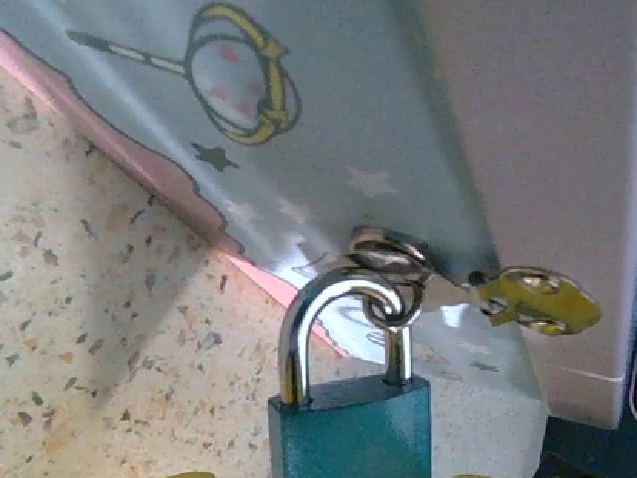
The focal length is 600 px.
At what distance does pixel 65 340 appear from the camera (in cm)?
9.1

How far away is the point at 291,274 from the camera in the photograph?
120 mm

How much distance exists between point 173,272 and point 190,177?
2.1cm

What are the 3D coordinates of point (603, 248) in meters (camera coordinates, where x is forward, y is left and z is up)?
(0.072, -0.035, -0.001)

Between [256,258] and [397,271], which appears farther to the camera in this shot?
[256,258]

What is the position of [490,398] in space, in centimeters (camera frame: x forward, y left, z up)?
(35.1, -10.3, -9.6)

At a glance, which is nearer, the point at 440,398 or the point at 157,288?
the point at 157,288

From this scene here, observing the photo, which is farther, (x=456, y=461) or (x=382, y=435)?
(x=456, y=461)

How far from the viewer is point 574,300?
0.085m

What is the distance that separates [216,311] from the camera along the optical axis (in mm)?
122

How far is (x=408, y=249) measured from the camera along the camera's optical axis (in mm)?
89

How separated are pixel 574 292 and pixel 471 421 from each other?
25.7 cm

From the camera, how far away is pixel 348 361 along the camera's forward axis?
175mm

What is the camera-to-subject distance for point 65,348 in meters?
0.091

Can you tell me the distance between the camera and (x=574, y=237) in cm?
7.2

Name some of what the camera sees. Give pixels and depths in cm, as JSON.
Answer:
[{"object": "small metal hasp", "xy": [386, 252], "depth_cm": 9.0}]

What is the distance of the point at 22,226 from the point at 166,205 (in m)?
0.027

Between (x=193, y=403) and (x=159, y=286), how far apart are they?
27mm
